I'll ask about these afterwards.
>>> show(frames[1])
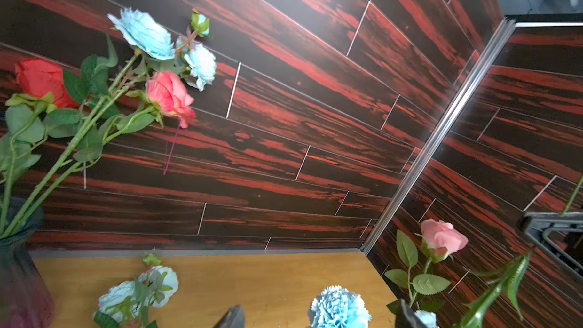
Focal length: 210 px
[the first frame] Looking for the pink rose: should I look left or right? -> left
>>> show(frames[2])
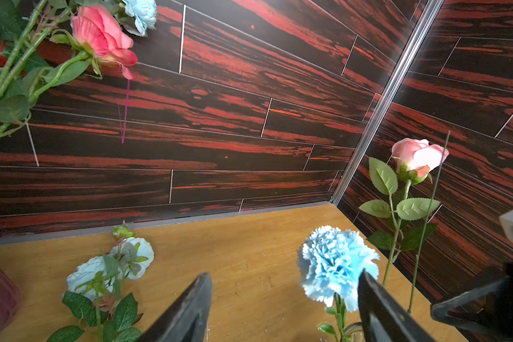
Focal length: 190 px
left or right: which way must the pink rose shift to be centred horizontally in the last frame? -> right
